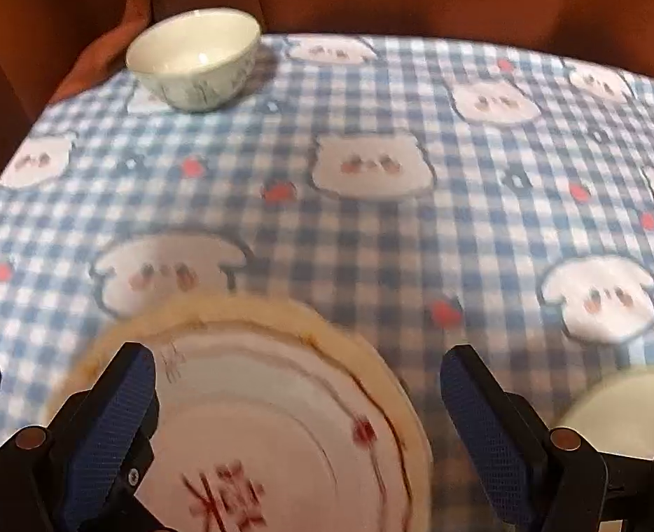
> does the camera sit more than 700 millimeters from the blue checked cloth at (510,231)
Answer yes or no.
No.
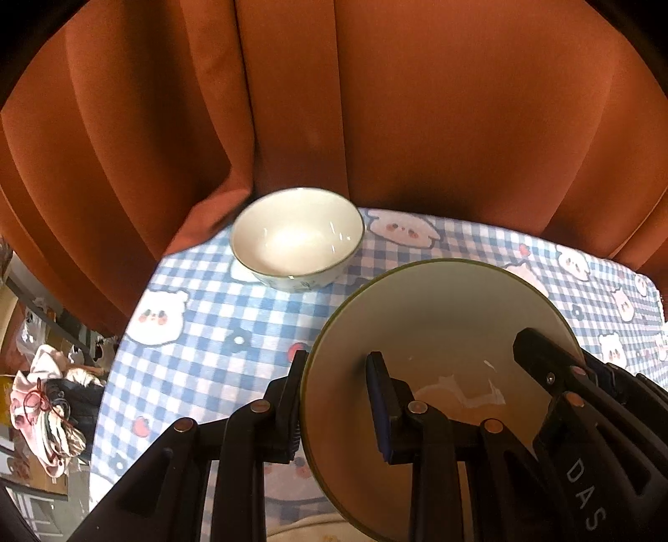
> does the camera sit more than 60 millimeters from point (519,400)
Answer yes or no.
Yes.
